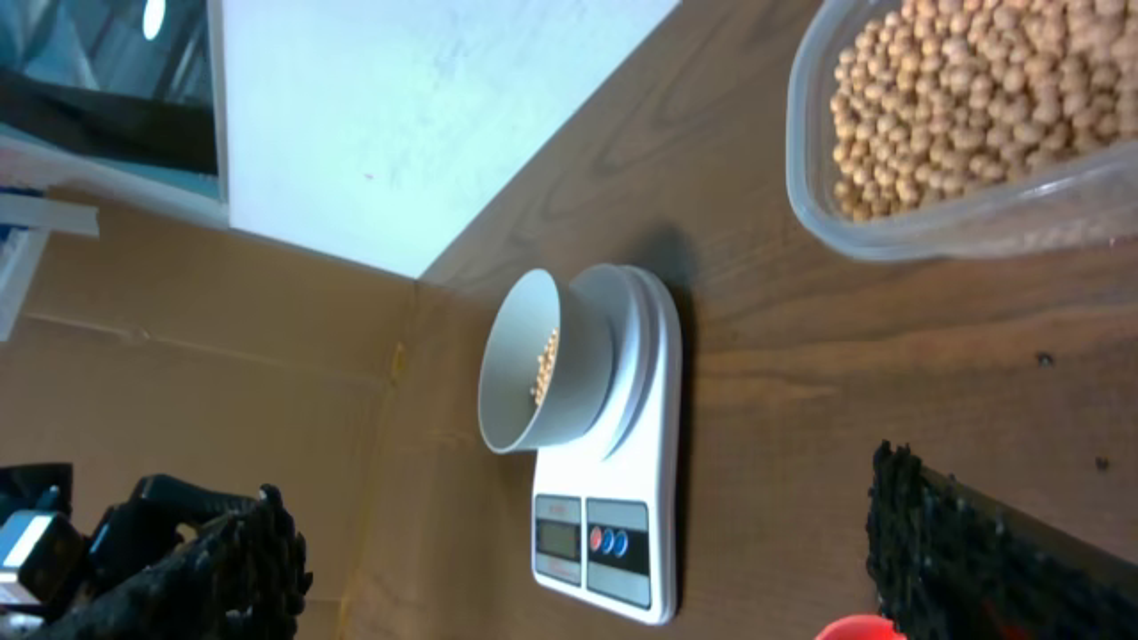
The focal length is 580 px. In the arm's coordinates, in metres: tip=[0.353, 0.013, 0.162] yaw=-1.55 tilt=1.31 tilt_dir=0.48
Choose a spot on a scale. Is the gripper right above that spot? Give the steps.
Scale: pixel (607, 473)
Spot straight below the gripper: (1079, 619)
Gap right in the picture ≈ -0.203 m
Gap up in the picture ≈ 0.102 m
Picture right, in the arm's axes = (cos(yaw), sin(yaw)) = (cos(-1.55), sin(-1.55)) = (0.021, -1.000)
Picture up, in the arm's axes = (-sin(yaw), cos(yaw)) = (1.000, 0.021)
Move = gap right * picture right + gap up * picture up = -0.203 * (0.021, -1.000) + 0.102 * (1.000, 0.021) = (0.098, 0.205) m
New position = tip + move = (0.353, 0.013) + (0.098, 0.205) = (0.451, 0.218) m
Length of the move = sqrt(0.098^2 + 0.205^2) = 0.227 m
Lined up (within 0.02 m)? 0.227 >= 0.02, so no
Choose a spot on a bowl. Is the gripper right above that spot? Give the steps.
Bowl: pixel (543, 308)
Spot straight below the gripper: (1079, 619)
Gap right in the picture ≈ -0.213 m
Gap up in the picture ≈ 0.219 m
Picture right, in the arm's axes = (cos(yaw), sin(yaw)) = (cos(-1.55), sin(-1.55)) = (0.021, -1.000)
Picture up, in the arm's axes = (-sin(yaw), cos(yaw)) = (1.000, 0.021)
Move = gap right * picture right + gap up * picture up = -0.213 * (0.021, -1.000) + 0.219 * (1.000, 0.021) = (0.215, 0.218) m
New position = tip + move = (0.353, 0.013) + (0.215, 0.218) = (0.568, 0.231) m
Length of the move = sqrt(0.215^2 + 0.218^2) = 0.306 m
Lined up (within 0.02 m)? 0.306 >= 0.02, so no
